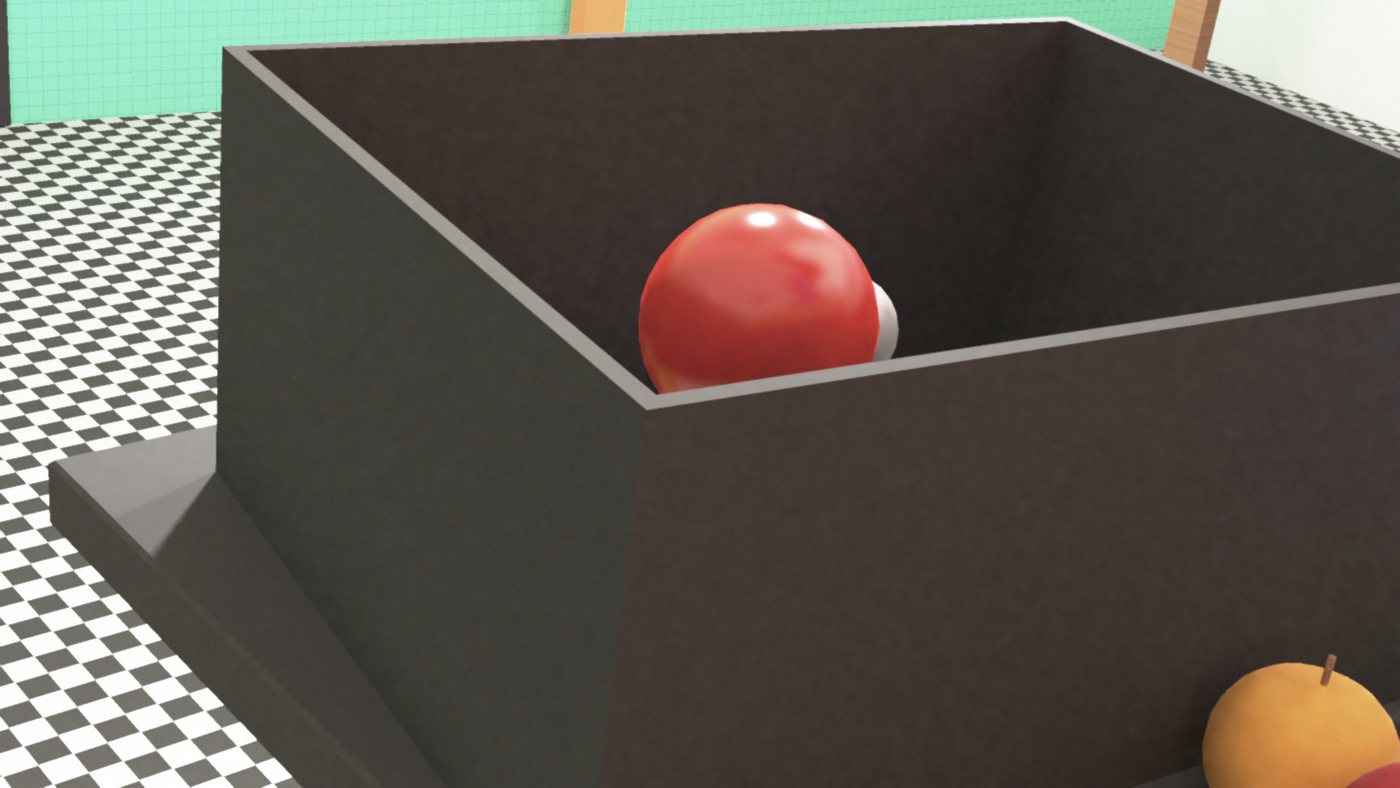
Query: The point at [907, 212] from the point at [485, 197], distance (cm)? Number only.
Result: 21.7
Query: Is the point at [696, 545] less than 20 centimetres out from the lens?
Result: no
Query: how far behind the point at [493, 461], depth-wise, is the point at [258, 236] (cm)? Number only.
Result: 14.1
Query: Find the depth of the point at [907, 212]. I need it in cm. Number only.
Result: 86.2
Query: From where the camera stands, is the point at [485, 197] or the point at [394, 552] closer?
Result: point at [394, 552]
Query: Along the viewing direction, how far away is the point at [775, 366] (cm)? Number only.
Result: 58.9
